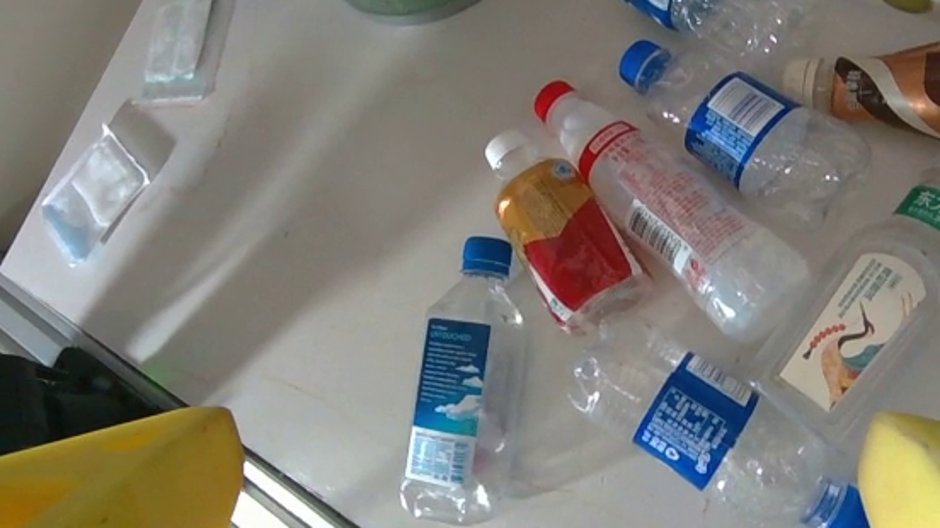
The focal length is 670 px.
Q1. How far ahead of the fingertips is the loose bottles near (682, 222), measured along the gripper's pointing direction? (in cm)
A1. 24.2

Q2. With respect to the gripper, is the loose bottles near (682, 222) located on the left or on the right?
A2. right

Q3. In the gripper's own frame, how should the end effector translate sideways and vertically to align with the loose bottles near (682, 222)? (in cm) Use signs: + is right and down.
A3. [7.0, 9.4]

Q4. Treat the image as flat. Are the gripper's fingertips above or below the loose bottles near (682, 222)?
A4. below

